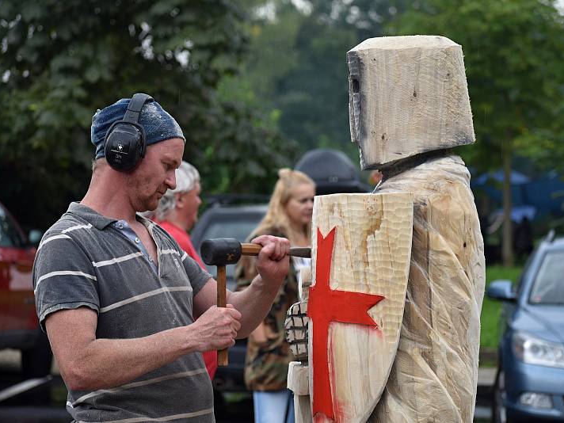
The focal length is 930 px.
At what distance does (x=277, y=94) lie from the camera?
56159 mm

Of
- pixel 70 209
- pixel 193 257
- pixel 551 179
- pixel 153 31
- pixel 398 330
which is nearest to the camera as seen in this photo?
pixel 398 330

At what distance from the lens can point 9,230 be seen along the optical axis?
918cm

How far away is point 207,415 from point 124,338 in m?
0.40

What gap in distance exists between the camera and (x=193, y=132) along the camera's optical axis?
11264 millimetres

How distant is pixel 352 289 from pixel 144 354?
1.90ft

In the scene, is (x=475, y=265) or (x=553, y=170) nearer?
(x=475, y=265)

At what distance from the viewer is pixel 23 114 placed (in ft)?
34.4

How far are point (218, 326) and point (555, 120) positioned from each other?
17.3 metres

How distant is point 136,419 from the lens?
2567mm

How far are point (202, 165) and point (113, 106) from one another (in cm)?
897

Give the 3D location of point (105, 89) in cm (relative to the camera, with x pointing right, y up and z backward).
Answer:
(-200, 138, -1057)

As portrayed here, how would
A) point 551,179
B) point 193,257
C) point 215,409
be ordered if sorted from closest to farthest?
point 193,257 < point 215,409 < point 551,179

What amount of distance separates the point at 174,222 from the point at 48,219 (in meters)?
8.10

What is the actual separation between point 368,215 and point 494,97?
19230mm

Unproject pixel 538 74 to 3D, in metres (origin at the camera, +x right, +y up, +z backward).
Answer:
(5.52, 2.95, -20.03)

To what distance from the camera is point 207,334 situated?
2.52 m

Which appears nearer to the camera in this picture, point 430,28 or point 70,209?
point 70,209

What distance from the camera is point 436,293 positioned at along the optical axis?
236 cm

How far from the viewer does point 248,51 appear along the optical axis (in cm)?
1103

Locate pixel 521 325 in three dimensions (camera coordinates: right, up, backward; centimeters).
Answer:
(176, -84, -681)

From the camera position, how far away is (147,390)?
2.61 metres

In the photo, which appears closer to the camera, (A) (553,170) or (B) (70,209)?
(B) (70,209)
